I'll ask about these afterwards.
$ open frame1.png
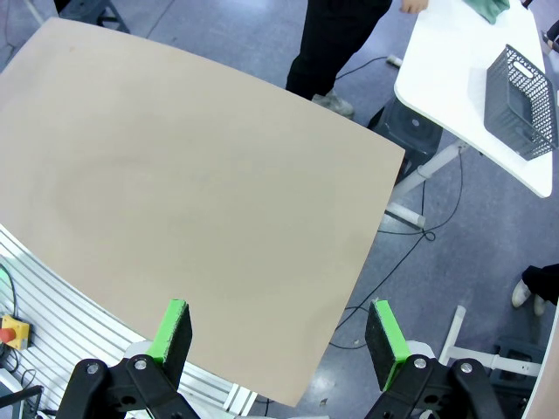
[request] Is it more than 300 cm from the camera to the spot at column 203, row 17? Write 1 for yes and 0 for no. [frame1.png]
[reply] 0
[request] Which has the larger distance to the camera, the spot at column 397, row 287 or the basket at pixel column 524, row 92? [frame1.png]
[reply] spot at column 397, row 287
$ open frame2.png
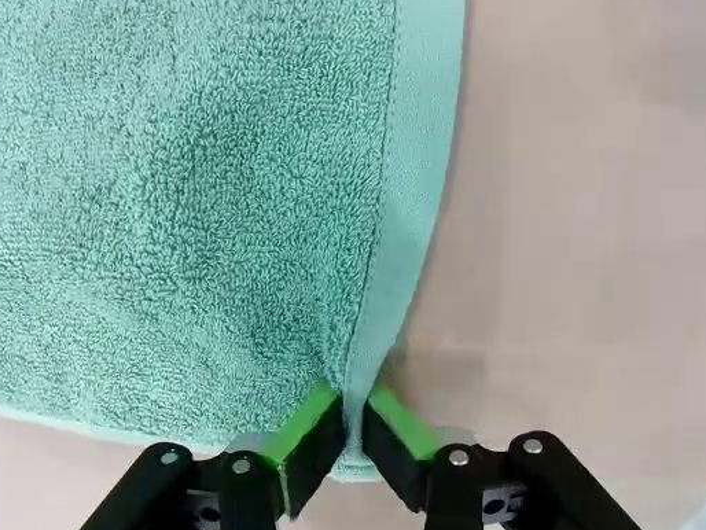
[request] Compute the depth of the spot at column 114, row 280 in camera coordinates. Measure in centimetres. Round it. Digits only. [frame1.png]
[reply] 55
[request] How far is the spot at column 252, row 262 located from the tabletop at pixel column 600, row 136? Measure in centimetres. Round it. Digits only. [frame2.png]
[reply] 10
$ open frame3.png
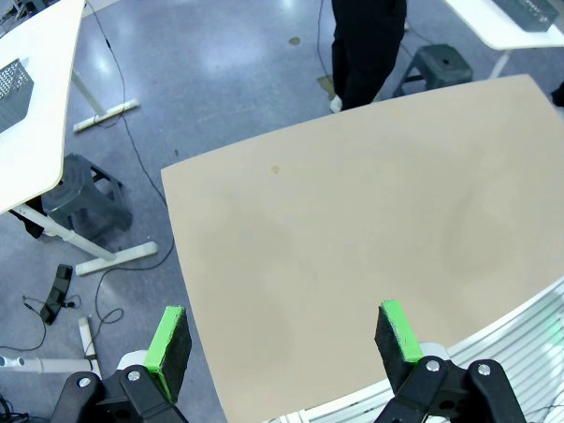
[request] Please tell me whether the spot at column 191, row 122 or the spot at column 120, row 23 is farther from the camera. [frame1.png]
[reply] spot at column 120, row 23
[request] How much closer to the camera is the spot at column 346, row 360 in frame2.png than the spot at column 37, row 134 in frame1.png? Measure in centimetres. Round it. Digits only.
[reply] 47
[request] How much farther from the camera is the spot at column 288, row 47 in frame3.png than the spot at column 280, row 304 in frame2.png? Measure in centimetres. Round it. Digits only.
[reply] 200
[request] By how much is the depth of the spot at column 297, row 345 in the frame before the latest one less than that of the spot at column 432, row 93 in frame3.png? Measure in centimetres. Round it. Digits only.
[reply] 70
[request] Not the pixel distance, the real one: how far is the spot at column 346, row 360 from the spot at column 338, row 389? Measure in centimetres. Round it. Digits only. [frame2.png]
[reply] 1
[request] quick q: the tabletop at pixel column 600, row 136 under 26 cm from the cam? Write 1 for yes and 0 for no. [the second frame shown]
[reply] 1
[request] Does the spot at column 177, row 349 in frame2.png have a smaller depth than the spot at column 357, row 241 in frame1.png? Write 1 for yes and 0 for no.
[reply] 1
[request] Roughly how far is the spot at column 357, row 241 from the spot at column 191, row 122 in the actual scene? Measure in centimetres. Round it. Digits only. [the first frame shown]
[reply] 43
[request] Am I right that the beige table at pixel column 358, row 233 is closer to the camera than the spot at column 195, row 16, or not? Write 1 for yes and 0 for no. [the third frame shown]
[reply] 1
